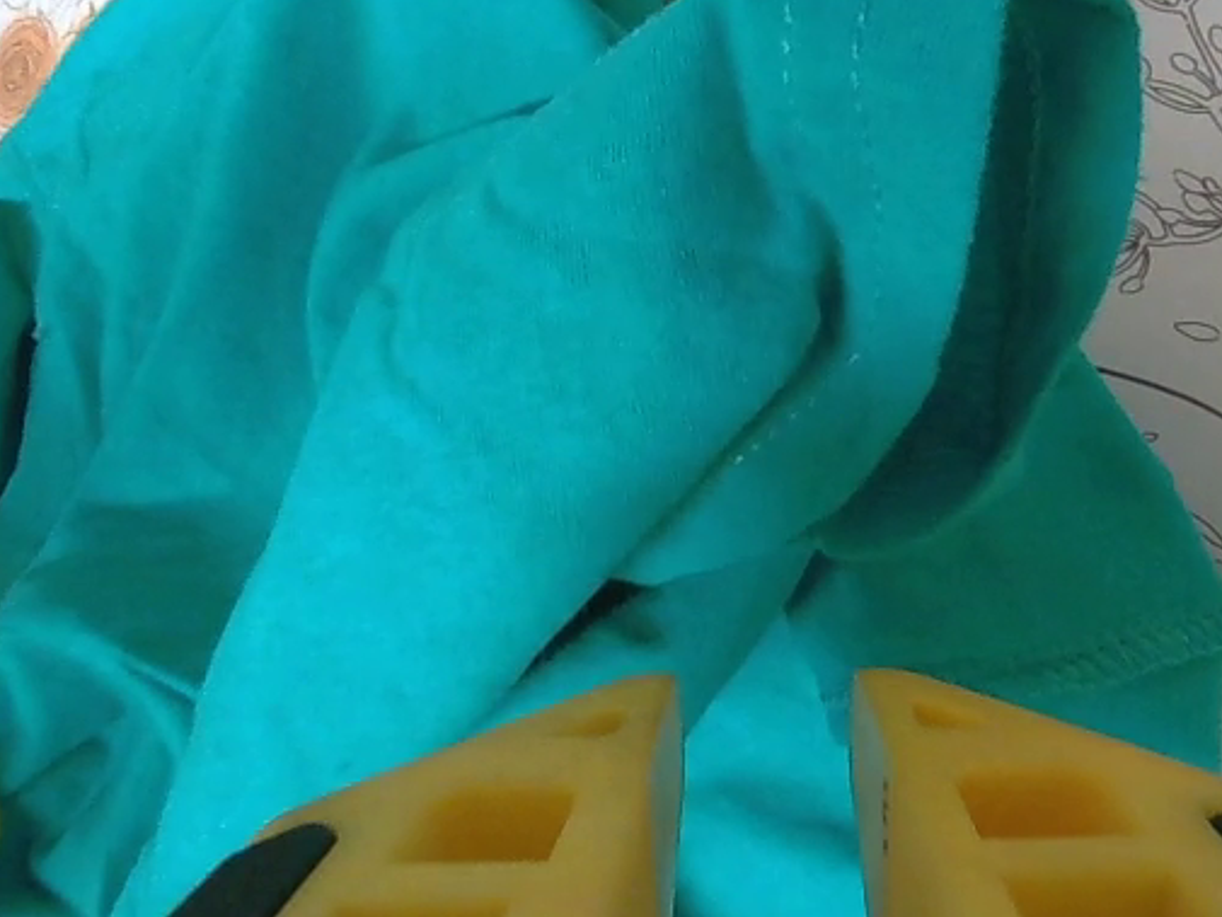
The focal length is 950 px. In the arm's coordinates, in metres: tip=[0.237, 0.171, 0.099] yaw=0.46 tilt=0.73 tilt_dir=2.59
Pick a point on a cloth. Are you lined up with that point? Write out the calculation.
Cloth: at (579, 310)
Spot straight below the gripper: (911, 647)
Offset right in the picture ≈ -0.014 m
Offset up in the picture ≈ 0.040 m
Picture right, in the arm's axes = (cos(yaw), sin(yaw)) = (cos(0.46), sin(0.46)) = (0.896, 0.444)
Picture up, in the arm's axes = (-sin(yaw), cos(yaw)) = (-0.444, 0.896)
Move = offset right * picture right + offset up * picture up = -0.014 * (0.896, 0.444) + 0.040 * (-0.444, 0.896) = (-0.030, 0.030) m
Target = tip + move = (0.237, 0.171) + (-0.030, 0.030) = (0.207, 0.201) m
Length of the move = sqrt((-0.030)^2 + 0.030^2) = 0.042 m
Lined up (within 0.02 m)? 0.042 >= 0.02, so no
